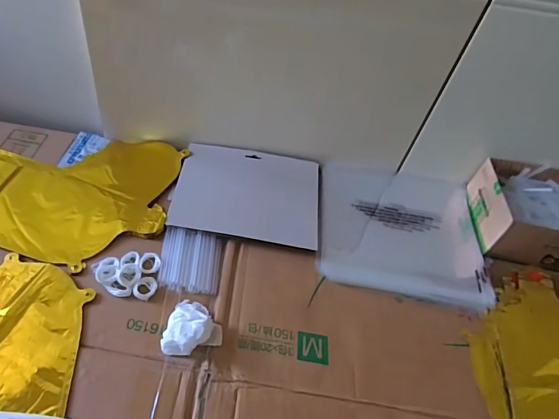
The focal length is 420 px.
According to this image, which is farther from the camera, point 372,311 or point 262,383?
point 372,311

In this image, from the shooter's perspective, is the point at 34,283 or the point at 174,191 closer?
the point at 34,283

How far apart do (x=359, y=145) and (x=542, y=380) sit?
395mm

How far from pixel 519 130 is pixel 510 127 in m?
0.012

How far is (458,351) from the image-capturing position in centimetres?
51.1

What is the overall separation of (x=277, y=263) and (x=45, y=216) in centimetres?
30.4

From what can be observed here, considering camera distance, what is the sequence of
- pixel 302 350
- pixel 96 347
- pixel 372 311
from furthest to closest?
pixel 372 311, pixel 302 350, pixel 96 347

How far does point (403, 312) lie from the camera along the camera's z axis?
532mm

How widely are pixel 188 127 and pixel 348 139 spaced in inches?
10.49

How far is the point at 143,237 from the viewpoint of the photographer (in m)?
0.517

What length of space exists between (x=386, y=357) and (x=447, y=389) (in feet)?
0.217

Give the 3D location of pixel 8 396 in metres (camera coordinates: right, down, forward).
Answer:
(-0.261, 0.180, 0.376)

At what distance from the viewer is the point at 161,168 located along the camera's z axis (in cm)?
59.9

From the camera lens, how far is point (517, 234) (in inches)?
22.86

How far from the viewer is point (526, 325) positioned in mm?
555

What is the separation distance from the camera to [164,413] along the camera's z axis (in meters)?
0.398

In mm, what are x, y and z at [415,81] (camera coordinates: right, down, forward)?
(201, -195, 680)

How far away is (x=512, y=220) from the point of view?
568 mm

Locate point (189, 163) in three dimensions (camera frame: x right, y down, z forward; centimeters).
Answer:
(-13.3, -6.8, 60.5)

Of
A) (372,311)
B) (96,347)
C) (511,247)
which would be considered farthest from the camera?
(511,247)

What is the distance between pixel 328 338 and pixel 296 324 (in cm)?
3.7

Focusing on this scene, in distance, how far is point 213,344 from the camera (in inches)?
17.55

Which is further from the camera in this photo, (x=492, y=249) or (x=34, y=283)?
(x=492, y=249)
